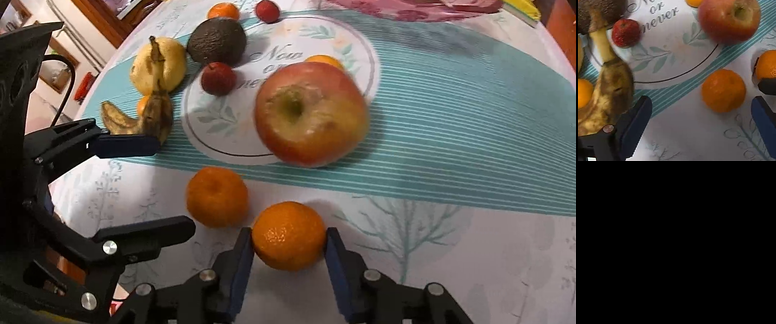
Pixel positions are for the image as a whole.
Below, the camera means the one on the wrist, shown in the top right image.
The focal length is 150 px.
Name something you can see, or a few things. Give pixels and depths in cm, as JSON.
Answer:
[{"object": "red apple", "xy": [729, 13], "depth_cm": 11.7}, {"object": "spotted banana", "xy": [601, 101], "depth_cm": 11.3}, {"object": "avocado", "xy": [599, 7], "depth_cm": 13.5}]

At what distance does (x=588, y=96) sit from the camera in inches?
5.31

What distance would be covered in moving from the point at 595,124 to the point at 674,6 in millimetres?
164

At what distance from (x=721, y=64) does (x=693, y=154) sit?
0.328 ft

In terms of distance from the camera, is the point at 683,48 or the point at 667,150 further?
the point at 683,48

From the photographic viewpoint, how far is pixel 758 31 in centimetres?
16.9

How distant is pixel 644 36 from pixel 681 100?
0.279 feet

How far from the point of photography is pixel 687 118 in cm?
14.9

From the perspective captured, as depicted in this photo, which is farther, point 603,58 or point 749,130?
point 749,130

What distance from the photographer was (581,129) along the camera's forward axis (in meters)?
0.118

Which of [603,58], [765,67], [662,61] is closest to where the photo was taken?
[603,58]

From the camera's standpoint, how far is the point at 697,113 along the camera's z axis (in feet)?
0.492

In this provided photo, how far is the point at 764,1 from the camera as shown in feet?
0.595

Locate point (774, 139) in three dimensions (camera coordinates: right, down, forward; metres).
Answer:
(0.051, 0.035, 0.066)

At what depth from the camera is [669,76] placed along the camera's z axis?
0.524 feet

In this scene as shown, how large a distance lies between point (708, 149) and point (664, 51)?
0.113 m

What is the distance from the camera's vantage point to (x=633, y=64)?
16.4 cm

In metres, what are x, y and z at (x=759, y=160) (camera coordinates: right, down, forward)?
(0.085, 0.093, 0.134)
